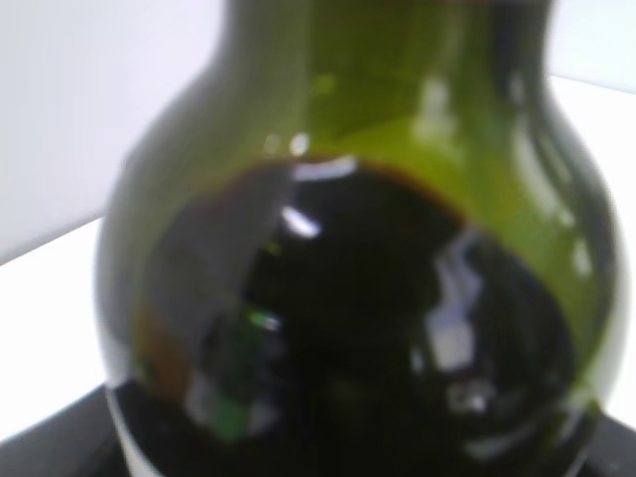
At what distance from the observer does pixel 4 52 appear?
0.27 meters

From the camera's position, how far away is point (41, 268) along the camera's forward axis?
28.1cm

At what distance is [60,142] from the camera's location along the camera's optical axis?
1.021ft

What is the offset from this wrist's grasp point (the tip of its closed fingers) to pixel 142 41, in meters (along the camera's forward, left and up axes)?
(0.215, 0.124, 0.158)

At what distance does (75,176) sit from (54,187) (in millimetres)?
15

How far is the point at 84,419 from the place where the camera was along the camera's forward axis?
7.6 cm

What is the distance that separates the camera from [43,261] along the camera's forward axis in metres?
0.29

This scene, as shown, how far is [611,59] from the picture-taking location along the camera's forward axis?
0.66 meters

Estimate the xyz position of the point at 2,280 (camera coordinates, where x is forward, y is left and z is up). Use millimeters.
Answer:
(267, 173, -30)

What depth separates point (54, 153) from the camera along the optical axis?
0.31 metres

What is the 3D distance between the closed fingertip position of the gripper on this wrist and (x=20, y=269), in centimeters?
23.4

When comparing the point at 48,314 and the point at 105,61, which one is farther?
the point at 105,61

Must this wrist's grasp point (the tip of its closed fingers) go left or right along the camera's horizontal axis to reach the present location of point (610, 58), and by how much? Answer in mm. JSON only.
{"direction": "right", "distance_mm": 383}

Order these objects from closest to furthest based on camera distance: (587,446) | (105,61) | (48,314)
(587,446) < (48,314) < (105,61)

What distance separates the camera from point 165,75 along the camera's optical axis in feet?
1.18

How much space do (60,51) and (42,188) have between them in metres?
0.08

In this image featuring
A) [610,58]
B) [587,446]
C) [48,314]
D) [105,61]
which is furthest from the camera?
[610,58]

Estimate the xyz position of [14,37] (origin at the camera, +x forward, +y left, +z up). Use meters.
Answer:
(0.273, 0.171, 0.104)

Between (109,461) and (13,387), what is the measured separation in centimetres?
18.0

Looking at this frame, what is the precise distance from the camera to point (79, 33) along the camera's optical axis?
0.30 metres

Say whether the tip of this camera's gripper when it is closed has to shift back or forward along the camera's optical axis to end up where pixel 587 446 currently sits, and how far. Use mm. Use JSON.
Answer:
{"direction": "back", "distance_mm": 52}

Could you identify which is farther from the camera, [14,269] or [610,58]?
[610,58]

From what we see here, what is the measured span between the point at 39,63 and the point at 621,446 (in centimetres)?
32.8

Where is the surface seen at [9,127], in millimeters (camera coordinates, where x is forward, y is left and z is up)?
(289, 183, 57)

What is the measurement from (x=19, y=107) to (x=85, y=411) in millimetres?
272

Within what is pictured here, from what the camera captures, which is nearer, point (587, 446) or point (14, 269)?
point (587, 446)

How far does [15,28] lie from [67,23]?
29 mm
